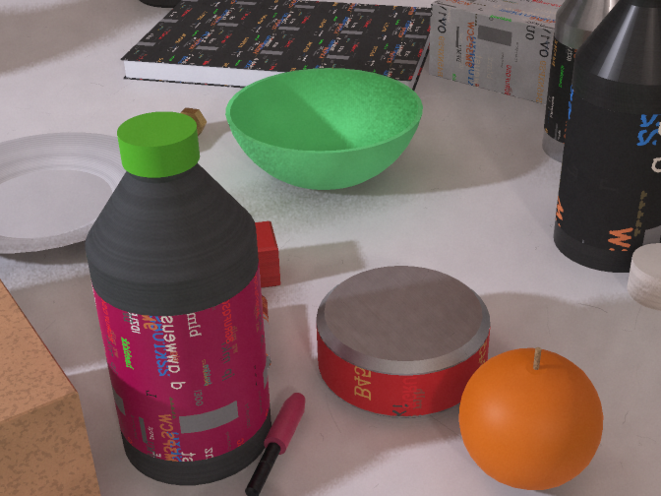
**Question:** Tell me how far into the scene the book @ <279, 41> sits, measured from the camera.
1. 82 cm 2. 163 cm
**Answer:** 1

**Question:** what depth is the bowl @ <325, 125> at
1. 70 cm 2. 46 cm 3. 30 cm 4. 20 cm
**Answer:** 1

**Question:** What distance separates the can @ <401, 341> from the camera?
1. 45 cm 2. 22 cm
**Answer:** 1

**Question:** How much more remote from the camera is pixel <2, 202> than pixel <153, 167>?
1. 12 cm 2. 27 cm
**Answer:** 2

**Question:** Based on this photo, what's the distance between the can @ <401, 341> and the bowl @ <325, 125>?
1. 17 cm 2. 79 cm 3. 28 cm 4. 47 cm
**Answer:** 3

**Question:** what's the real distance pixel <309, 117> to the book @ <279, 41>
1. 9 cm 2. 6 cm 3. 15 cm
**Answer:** 3

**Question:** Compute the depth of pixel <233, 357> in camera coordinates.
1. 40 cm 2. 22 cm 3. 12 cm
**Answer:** 1

